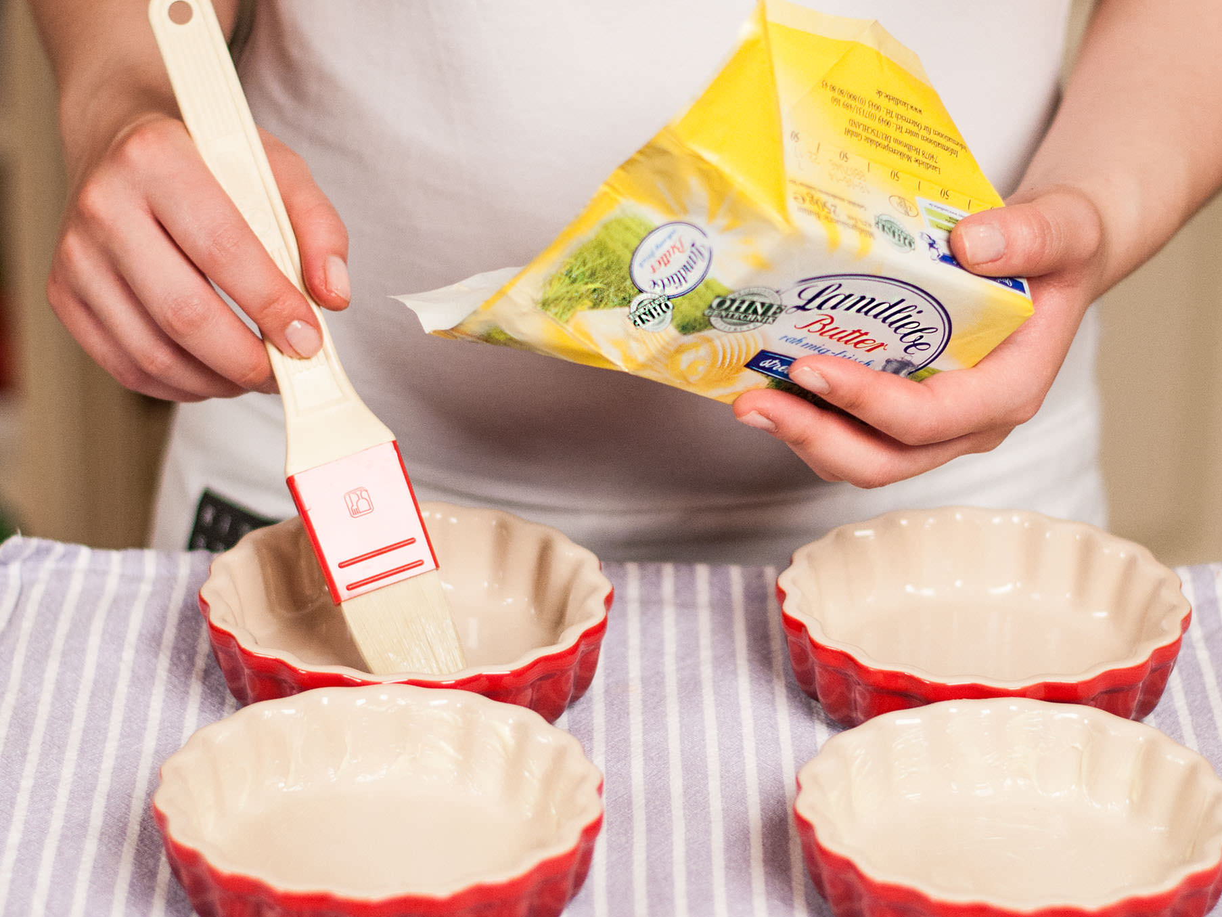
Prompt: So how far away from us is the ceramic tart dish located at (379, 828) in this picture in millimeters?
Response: 655 mm

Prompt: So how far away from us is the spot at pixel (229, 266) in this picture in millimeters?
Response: 696 mm

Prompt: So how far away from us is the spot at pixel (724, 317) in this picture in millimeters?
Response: 666 mm

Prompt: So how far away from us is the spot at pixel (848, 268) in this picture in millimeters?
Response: 649 mm

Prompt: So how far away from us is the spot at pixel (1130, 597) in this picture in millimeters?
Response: 781 mm

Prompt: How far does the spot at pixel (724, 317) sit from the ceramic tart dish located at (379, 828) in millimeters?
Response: 174 mm

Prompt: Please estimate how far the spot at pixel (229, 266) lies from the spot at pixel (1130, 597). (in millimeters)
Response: 313 mm

